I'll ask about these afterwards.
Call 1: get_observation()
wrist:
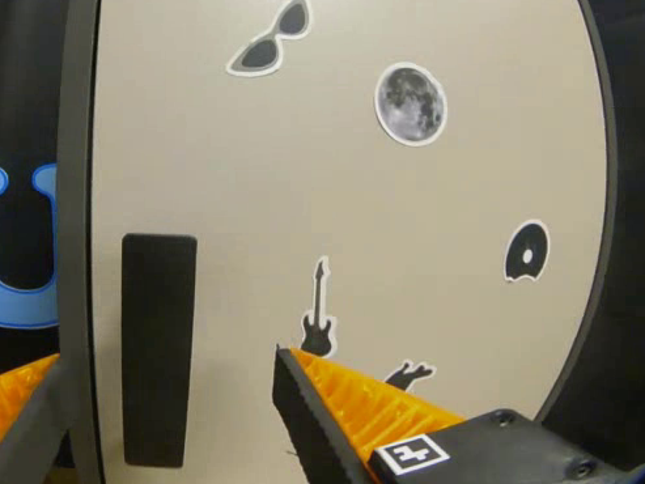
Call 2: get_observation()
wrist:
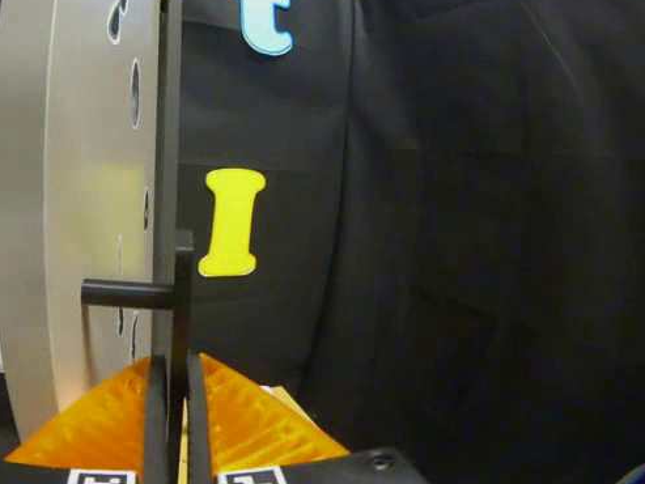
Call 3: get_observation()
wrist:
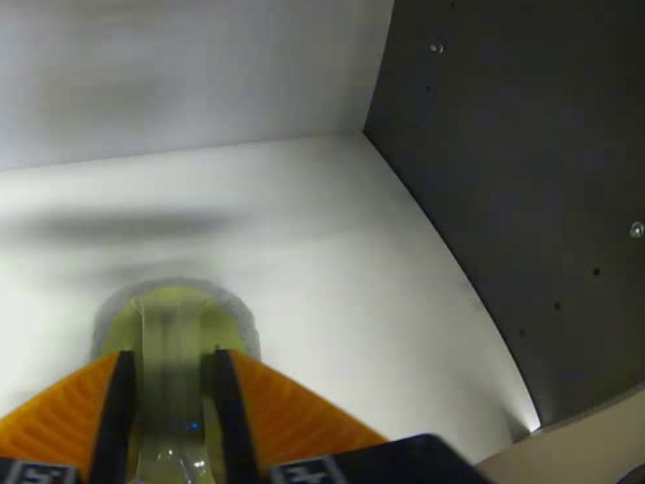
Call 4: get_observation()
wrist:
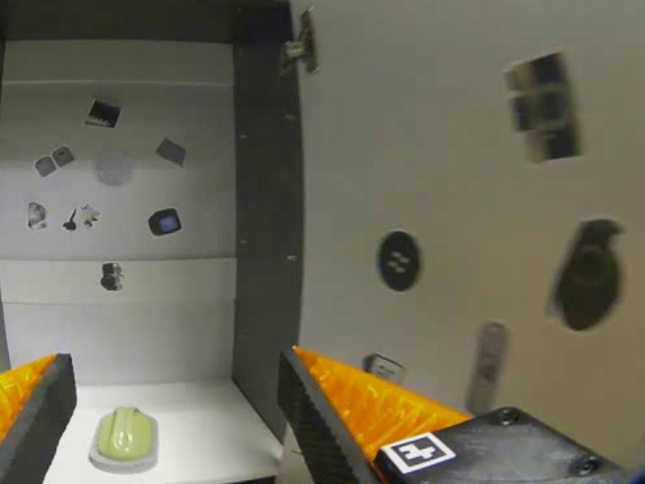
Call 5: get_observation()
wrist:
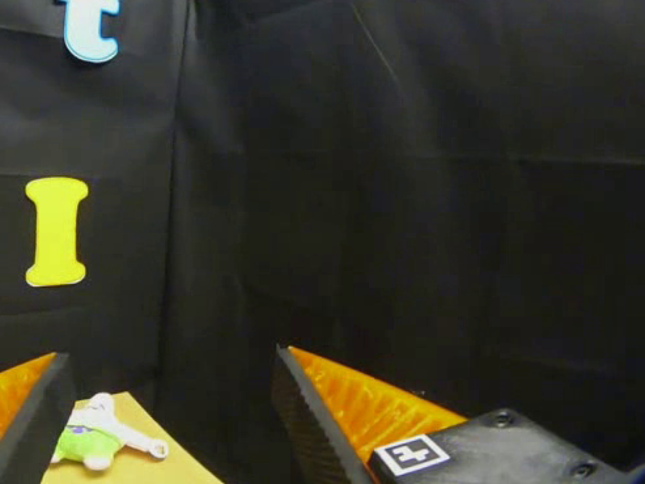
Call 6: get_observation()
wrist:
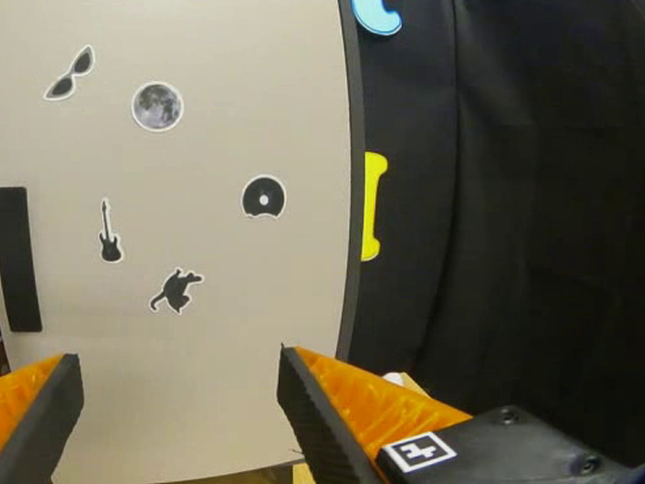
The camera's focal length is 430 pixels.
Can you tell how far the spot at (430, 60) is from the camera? 116.0 centimeters
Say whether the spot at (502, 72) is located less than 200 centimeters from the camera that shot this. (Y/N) Y
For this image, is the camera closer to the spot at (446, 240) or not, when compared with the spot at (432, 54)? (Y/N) N
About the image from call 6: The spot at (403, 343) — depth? 143.0 centimeters
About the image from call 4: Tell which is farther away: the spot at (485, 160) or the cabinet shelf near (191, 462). the cabinet shelf near (191, 462)
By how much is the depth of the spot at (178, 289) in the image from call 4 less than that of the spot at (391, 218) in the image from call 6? 64.1 centimeters
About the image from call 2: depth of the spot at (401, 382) 115.2 centimeters
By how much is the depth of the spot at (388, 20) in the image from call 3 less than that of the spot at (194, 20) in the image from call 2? 68.6 centimeters
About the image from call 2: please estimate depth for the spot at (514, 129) 82.4 centimeters
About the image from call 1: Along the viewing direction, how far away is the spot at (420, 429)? 10.5 centimeters
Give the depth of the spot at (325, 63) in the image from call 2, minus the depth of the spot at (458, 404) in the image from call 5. 48.8 centimeters
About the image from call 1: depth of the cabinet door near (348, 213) 21.1 centimeters
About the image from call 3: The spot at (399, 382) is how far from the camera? 21.1 centimeters
